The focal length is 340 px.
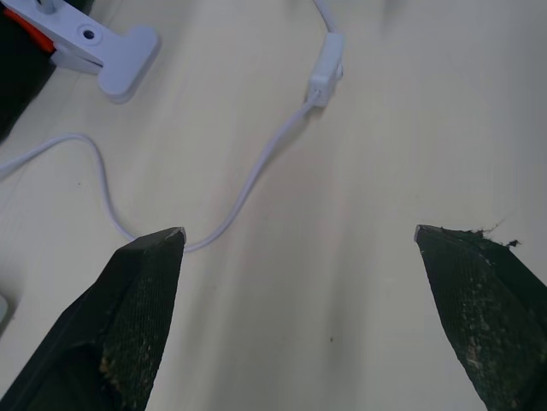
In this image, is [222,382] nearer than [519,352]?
No

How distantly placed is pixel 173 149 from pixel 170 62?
8.1cm

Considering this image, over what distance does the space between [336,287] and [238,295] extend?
5.9 centimetres

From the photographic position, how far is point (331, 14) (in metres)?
0.26

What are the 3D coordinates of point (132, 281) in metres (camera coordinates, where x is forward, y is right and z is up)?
(0.068, -0.028, -0.015)

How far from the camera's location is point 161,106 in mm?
257

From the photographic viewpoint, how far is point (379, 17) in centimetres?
25.9

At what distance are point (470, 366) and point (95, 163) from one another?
0.827ft

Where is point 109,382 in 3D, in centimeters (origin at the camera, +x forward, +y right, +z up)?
(5.9, -2.9, -3.1)

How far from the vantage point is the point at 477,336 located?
0.235 ft

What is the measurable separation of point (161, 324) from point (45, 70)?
29.3 cm

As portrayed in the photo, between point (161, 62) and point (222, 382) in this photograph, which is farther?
point (161, 62)

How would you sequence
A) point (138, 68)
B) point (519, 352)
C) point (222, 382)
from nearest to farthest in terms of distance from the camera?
point (519, 352) < point (222, 382) < point (138, 68)

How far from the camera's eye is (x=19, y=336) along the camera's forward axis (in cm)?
20.4

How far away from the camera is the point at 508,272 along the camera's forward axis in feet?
0.22

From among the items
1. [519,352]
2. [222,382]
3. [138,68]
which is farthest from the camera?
[138,68]

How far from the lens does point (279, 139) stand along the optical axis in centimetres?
23.5

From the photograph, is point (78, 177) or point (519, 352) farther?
point (78, 177)

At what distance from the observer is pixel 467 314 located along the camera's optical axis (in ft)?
0.25

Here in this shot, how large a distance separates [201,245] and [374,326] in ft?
0.38

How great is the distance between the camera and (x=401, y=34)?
0.826 ft

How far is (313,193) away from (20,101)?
0.809ft

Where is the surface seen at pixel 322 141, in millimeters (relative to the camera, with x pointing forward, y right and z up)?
(232, 34, 45)
